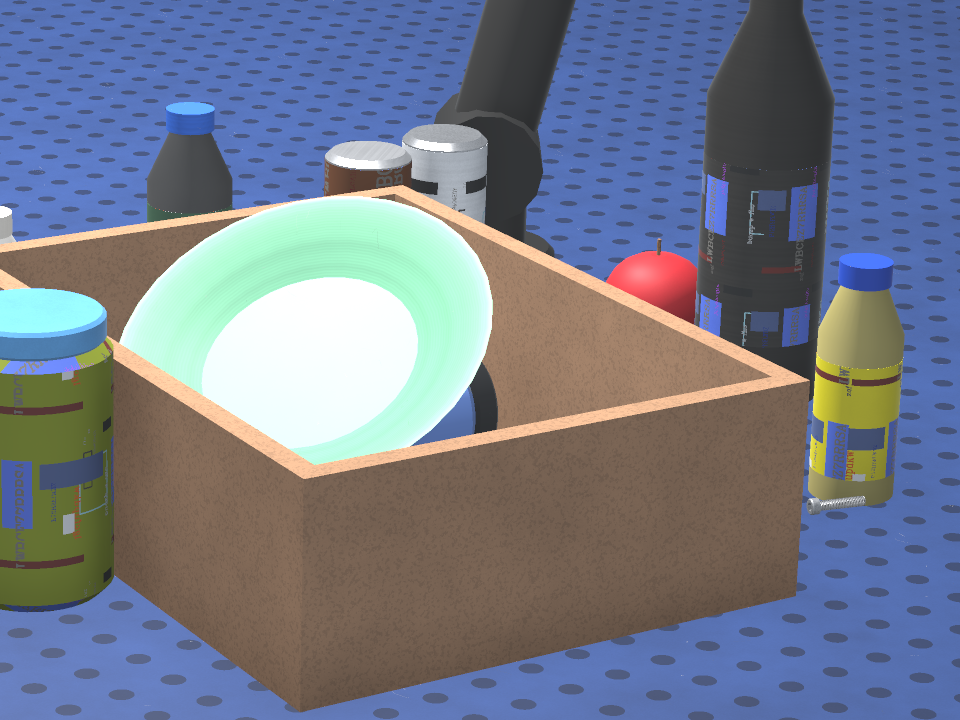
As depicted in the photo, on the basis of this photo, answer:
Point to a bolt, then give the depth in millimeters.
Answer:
[833,504], 1960 millimeters

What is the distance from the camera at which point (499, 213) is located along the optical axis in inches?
88.87

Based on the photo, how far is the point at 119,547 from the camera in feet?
6.02

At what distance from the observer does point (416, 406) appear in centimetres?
188.2

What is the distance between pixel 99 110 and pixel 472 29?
41.7cm

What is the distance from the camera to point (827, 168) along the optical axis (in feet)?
6.87

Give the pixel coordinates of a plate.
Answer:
(324, 323)

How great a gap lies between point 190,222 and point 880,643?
0.50m

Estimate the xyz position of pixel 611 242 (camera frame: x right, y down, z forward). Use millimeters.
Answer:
(91, -81, 2436)

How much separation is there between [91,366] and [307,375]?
0.627ft

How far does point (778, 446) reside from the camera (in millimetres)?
1810

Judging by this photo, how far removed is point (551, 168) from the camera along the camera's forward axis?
2608 mm

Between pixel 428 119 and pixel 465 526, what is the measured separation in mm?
1049

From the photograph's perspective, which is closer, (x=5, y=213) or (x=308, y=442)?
(x=308, y=442)

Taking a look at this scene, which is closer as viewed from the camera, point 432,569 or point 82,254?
point 432,569

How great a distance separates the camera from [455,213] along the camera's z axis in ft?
6.80

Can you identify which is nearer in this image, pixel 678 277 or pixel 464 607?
pixel 464 607

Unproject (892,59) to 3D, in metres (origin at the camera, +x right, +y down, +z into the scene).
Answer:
(0.346, -0.252, 2.956)

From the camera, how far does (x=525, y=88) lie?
2245 mm
